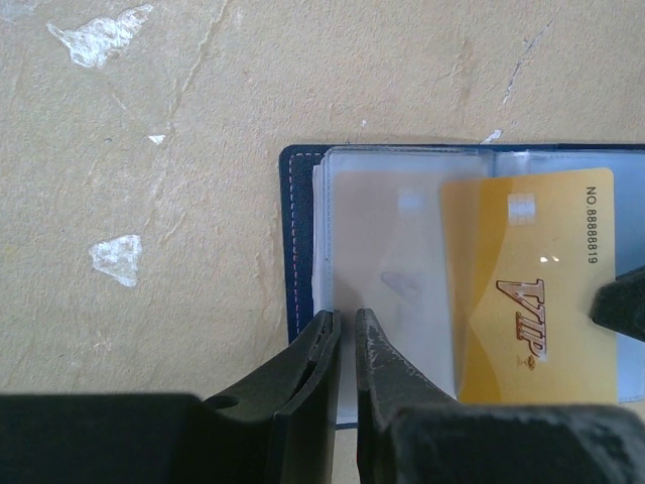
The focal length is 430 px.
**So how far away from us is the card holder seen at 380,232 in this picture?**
It's roughly 0.145 m from the lens.

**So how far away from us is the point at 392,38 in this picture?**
It's roughly 0.150 m from the lens.

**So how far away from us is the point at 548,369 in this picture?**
It's roughly 0.136 m from the lens.

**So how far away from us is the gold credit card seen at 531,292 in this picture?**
It's roughly 0.135 m from the lens.

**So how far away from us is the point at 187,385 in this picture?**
It's roughly 0.157 m from the lens.

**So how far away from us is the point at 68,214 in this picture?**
It's roughly 0.149 m from the lens.

